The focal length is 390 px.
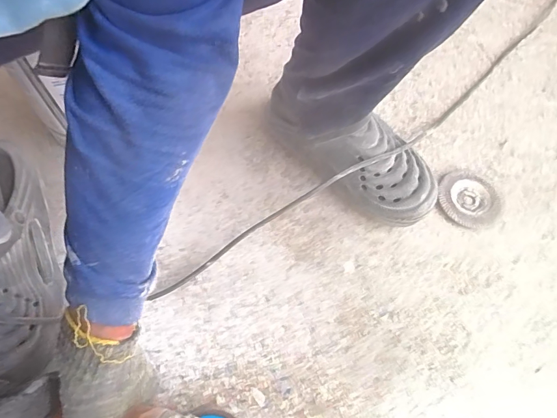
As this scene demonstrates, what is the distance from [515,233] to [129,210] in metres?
0.524

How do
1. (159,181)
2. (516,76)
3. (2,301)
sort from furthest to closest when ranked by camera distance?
(516,76) > (2,301) > (159,181)

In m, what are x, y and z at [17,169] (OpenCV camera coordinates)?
(-0.309, -0.046, 0.467)

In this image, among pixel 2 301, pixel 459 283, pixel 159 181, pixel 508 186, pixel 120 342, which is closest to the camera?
pixel 159 181

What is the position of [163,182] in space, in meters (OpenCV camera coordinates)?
(-0.086, -0.019, 0.291)

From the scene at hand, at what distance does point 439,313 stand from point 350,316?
0.380 feet

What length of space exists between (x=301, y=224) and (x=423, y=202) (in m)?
0.169

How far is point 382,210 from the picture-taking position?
0.516 meters

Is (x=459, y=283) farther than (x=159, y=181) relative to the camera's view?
Yes

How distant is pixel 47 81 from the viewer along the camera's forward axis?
0.469 m

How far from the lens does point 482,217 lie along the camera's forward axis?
550mm

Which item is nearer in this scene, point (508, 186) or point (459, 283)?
point (459, 283)

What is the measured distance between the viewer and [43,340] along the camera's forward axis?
1.433 feet

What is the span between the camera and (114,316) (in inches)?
12.40

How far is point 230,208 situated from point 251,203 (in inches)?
1.23

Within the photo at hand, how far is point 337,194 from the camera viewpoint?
0.563 metres

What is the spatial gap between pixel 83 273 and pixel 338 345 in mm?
308

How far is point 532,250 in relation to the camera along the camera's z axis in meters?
0.536

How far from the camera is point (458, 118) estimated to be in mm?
662

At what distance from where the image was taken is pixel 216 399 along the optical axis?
44.2cm

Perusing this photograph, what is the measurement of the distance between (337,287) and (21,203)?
39.6 centimetres

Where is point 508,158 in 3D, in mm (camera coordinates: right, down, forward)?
(373, -81, 623)

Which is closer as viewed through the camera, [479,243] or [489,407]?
[489,407]
